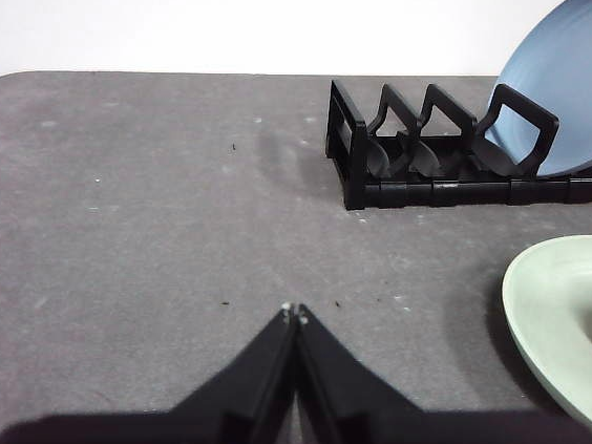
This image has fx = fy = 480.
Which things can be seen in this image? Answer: A black rack, a light blue round dish, a pale green dish and a dark gripper are in view on or above a gray surface.
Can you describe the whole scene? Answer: A dark gripper reaches in from the bottom edge over a mottled gray surface. A black slotted rack stands at the upper right with a light blue round dish in it, and a pale green dish is partly visible at the right edge. The background behind the surface is plain white.
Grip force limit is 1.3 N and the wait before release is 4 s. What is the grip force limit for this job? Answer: 1.3 N
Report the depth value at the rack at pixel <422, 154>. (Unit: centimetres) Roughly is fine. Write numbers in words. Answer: forty-five centimetres
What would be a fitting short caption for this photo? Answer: Gripper over a gray tabletop
